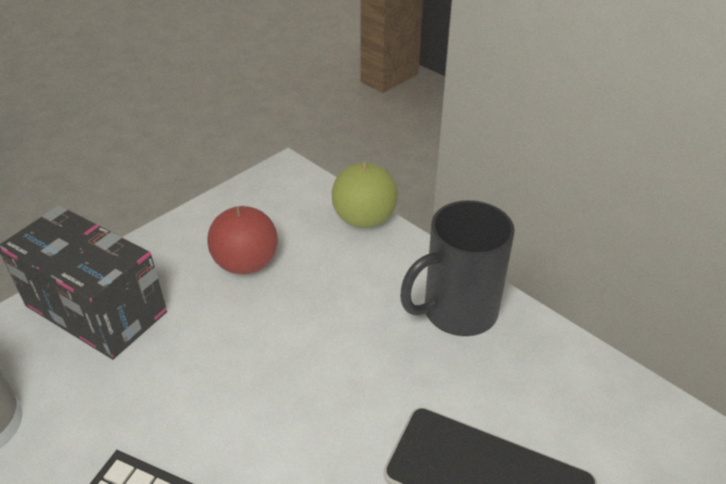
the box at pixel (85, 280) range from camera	0.604 m
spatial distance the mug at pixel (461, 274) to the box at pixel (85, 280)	0.324 m
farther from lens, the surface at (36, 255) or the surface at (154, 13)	the surface at (154, 13)
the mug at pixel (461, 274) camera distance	0.610 m
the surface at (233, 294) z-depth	0.704 m
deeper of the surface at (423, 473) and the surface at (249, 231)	the surface at (249, 231)
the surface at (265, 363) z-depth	0.641 m
